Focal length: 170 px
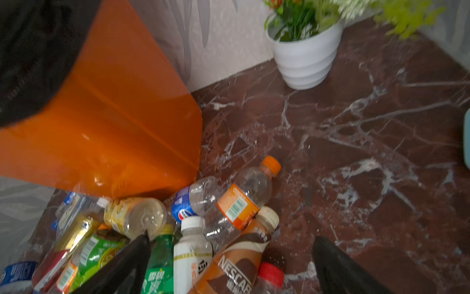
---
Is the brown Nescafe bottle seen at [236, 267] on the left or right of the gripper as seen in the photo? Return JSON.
{"result": "right"}

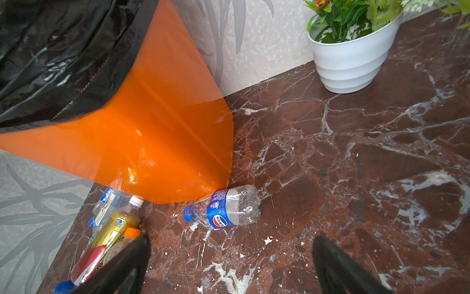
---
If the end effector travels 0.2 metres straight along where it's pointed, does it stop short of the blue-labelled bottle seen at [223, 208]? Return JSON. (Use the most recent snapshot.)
{"result": false}

